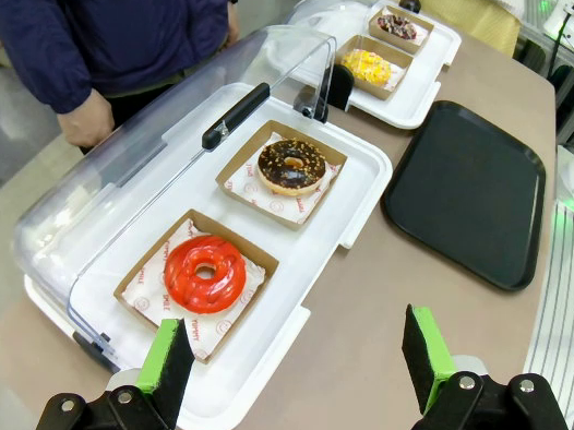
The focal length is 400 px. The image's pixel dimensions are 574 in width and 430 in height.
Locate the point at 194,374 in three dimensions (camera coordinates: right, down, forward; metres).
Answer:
(-0.096, 0.170, 0.387)

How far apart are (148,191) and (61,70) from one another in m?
0.355

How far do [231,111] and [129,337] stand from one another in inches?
10.49

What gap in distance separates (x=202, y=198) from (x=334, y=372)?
278 millimetres

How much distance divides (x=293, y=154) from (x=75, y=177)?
1.024ft

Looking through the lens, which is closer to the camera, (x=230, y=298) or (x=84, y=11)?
(x=230, y=298)

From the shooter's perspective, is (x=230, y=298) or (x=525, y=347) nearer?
(x=230, y=298)

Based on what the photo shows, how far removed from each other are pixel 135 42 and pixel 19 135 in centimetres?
151.2

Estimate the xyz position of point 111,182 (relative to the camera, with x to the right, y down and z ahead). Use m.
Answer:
(-0.146, -0.026, 0.308)

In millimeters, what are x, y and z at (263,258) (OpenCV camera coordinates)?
(-27, 49, 449)

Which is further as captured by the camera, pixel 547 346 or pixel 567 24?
pixel 567 24

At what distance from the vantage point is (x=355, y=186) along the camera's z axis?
0.560 metres

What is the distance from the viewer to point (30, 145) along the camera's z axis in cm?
159.9

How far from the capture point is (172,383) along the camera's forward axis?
0.114m

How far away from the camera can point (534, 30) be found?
4.443 feet

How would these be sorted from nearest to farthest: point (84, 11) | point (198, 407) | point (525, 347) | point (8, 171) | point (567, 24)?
point (198, 407) → point (525, 347) → point (84, 11) → point (567, 24) → point (8, 171)

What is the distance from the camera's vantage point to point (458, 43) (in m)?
0.827

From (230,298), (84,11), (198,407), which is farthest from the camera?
(84,11)

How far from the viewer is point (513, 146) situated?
26.72 inches

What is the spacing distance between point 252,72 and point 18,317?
0.400 metres

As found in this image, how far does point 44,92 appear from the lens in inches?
20.18

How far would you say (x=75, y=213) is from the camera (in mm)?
290

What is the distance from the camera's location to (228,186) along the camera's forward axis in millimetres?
523
